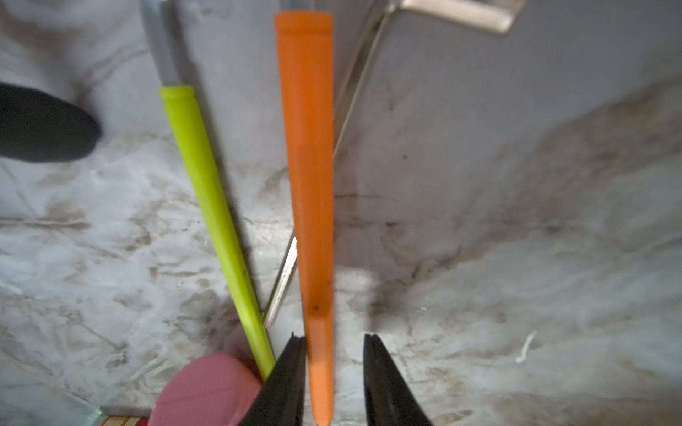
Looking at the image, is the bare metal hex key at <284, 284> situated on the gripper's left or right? Left.
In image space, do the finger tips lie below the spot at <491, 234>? Yes.
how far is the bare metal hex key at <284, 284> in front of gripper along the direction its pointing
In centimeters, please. 1.0 centimeters.
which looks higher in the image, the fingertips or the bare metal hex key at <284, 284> The bare metal hex key at <284, 284>.
